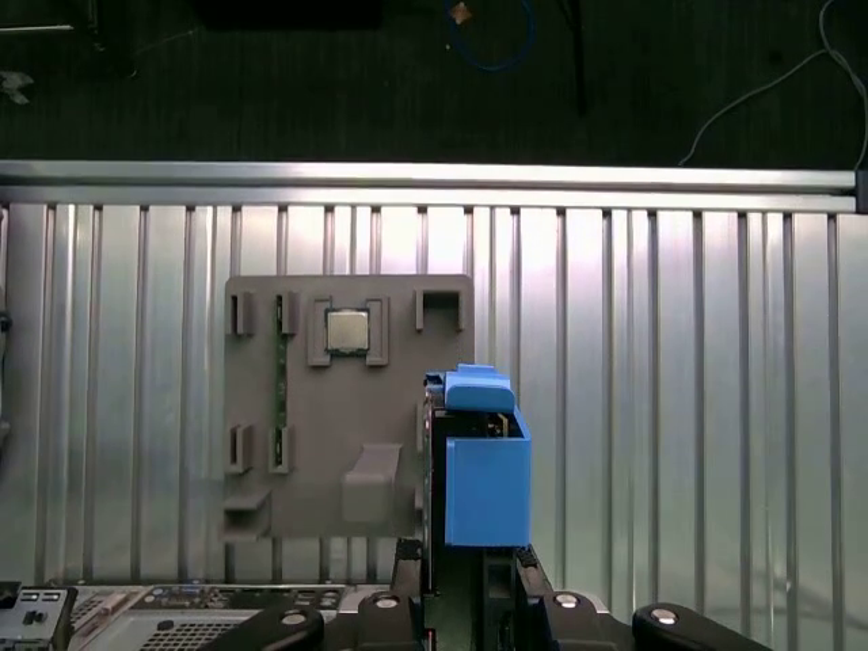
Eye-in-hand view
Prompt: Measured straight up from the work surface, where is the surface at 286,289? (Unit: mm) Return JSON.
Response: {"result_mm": 20}

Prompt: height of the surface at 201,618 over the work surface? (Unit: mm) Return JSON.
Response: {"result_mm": 65}

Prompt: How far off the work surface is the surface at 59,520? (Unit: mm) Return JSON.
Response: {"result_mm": 0}

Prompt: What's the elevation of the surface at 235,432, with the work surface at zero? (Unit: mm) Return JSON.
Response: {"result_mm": 23}

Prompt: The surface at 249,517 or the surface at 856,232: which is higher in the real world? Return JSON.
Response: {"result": "surface at 249,517"}

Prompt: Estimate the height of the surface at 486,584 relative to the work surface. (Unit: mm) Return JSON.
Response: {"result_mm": 325}

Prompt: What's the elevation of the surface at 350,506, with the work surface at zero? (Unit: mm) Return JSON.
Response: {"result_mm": 143}

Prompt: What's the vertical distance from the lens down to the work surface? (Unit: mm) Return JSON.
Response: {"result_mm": 453}

